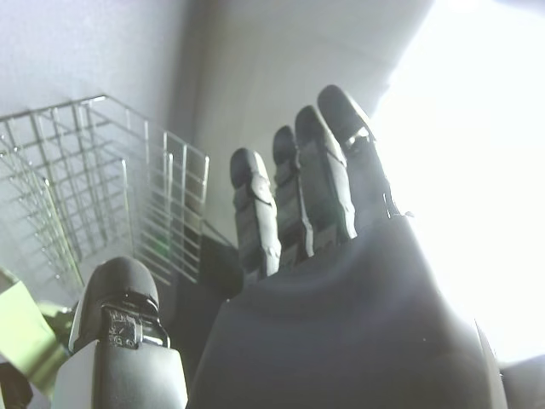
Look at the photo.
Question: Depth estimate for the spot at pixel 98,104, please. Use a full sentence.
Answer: From where the picture was taken, the spot at pixel 98,104 is about 30.1 cm away.

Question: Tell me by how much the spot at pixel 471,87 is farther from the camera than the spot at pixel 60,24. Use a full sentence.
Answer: Relative to the camera, the spot at pixel 471,87 is deeper than the spot at pixel 60,24 by 12.2 cm.

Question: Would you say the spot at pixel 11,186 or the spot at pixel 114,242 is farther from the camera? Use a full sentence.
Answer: Depth comparison of the spot at pixel 11,186 and the spot at pixel 114,242: the farther is the spot at pixel 114,242.

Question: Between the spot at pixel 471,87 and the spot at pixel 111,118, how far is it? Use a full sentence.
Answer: The vector from the spot at pixel 111,118 to the spot at pixel 471,87 has a length of 45.0 cm.

